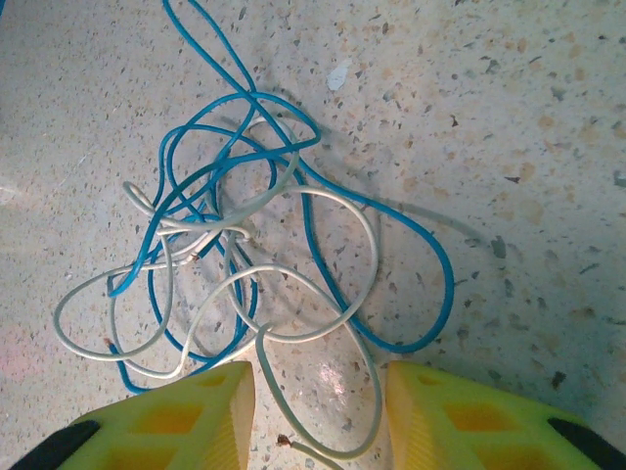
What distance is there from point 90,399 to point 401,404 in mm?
168

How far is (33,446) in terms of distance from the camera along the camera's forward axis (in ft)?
0.688

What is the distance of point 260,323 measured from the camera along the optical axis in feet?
0.413

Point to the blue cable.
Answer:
(448, 279)

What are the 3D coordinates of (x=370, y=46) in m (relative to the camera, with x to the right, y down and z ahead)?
(0.017, -0.059, 0.116)

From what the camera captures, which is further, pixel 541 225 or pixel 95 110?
pixel 95 110

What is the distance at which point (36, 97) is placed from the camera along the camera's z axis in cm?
28.9

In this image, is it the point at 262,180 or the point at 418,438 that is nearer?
the point at 418,438

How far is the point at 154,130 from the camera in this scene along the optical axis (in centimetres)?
18.2

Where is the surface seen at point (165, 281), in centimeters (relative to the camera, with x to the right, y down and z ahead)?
(-6.2, 1.8, 16.0)

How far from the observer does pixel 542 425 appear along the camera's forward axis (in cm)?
6.1

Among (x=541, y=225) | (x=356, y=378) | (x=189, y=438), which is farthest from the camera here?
(x=356, y=378)

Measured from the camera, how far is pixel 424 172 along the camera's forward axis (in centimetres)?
10.0

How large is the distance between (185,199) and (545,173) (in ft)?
0.396

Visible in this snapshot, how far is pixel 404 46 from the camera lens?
109mm

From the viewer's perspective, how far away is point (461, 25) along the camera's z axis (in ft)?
0.328

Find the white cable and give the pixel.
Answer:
(372, 235)

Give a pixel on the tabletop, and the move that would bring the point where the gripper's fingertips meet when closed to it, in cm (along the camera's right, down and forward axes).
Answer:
(528, 117), offset (4.8, -6.3, -0.6)

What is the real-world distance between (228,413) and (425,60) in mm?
100

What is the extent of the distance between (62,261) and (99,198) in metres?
0.050
